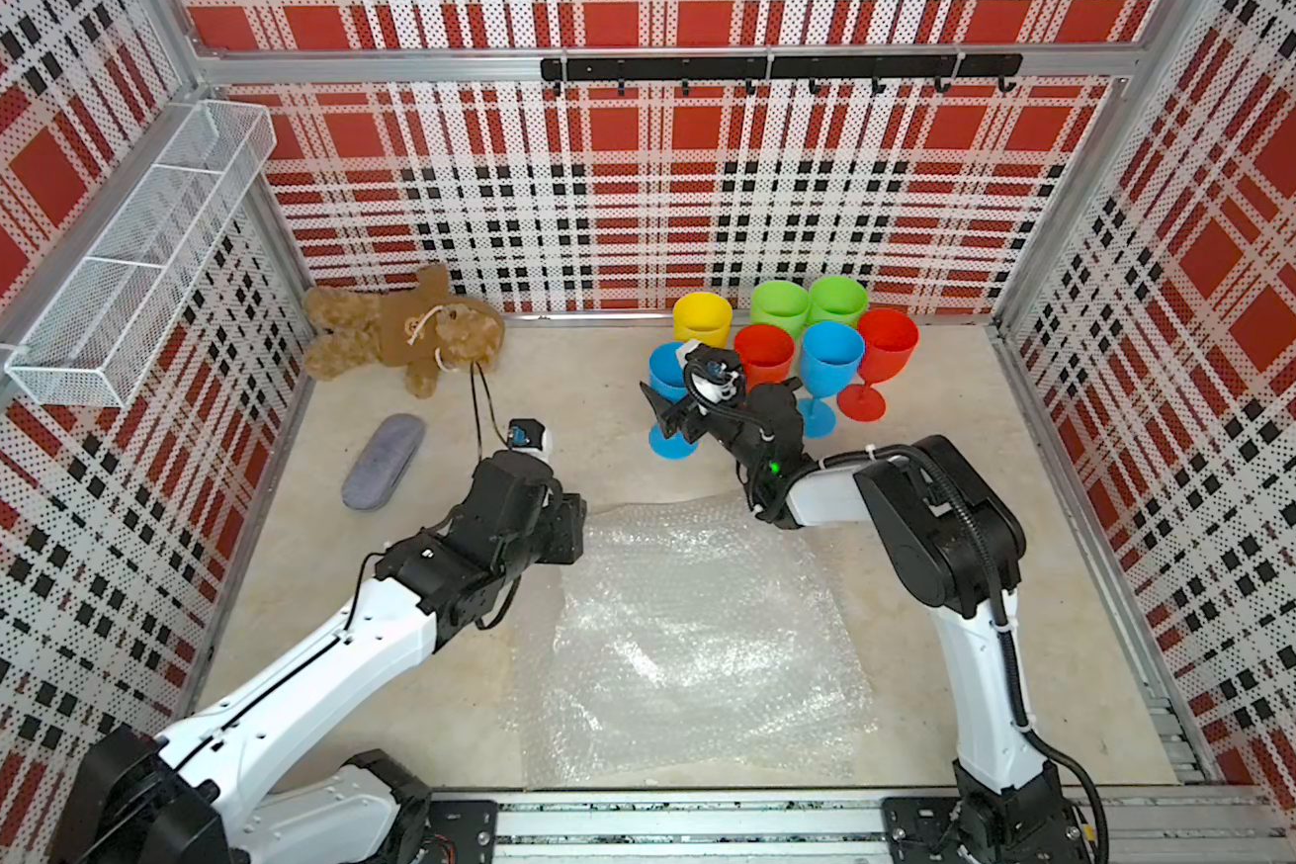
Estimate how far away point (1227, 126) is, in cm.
81.5
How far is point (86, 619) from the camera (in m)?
0.749
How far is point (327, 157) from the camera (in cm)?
103.5
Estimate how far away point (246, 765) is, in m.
0.427
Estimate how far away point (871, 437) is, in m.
1.089
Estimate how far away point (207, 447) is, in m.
0.960
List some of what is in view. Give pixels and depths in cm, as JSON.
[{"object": "red glass in bubble wrap", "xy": [887, 341], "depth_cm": 98.9}, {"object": "black hook rail", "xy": [945, 67], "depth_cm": 90.4}, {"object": "purple glass in bubble wrap", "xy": [388, 450], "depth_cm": 103.5}, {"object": "brown teddy bear", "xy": [428, 331], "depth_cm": 111.6}, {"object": "white wire mesh basket", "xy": [94, 347], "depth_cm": 69.6}]
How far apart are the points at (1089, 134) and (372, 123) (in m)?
0.992
